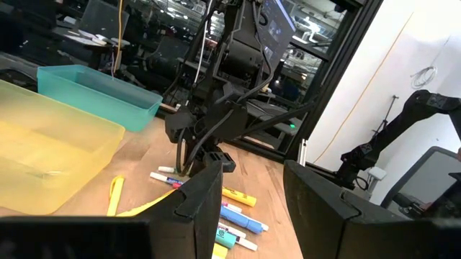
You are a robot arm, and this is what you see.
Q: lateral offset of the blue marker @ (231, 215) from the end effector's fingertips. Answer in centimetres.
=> My estimate is 1.3 centimetres to the left.
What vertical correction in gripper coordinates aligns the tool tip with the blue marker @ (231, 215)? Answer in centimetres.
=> Go 21.7 centimetres down.
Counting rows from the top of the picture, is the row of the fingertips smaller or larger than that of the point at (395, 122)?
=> The row number is larger for the fingertips.
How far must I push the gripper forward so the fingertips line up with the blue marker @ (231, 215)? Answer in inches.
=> 9.1 inches forward.
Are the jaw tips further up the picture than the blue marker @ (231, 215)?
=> Yes.
